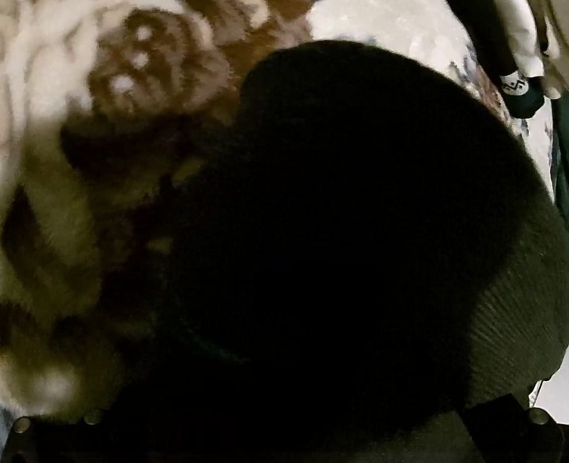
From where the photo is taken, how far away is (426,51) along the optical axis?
0.137 meters

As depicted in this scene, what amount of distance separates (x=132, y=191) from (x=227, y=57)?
0.157 feet

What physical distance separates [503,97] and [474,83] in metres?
0.064

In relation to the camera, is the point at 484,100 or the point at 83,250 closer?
the point at 83,250

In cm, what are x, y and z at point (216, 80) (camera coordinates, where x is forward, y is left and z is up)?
(7.8, 2.0, 4.4)

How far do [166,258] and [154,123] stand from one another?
0.114 feet

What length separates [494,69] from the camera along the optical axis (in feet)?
0.591

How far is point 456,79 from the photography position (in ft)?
0.515

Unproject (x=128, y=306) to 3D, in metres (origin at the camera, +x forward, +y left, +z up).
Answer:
(0.067, 0.039, -0.018)

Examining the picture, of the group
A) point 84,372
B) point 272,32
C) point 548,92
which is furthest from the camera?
point 548,92

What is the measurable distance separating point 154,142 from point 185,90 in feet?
0.056

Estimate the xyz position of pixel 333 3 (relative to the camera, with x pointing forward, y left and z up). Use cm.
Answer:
(10.1, -1.7, 9.7)

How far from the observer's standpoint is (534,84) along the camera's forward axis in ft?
0.584

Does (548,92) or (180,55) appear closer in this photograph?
(180,55)

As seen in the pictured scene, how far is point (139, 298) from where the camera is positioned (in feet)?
0.225

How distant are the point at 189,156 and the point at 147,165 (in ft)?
0.038

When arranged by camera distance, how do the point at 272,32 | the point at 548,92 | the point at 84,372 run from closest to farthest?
the point at 84,372 → the point at 272,32 → the point at 548,92

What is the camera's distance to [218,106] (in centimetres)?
7.9

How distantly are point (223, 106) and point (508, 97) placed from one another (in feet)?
0.838

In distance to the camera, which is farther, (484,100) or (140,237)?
(484,100)

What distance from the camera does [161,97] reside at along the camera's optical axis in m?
0.070

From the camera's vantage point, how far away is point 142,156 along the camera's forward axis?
0.225ft

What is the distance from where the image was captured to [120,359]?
65 millimetres
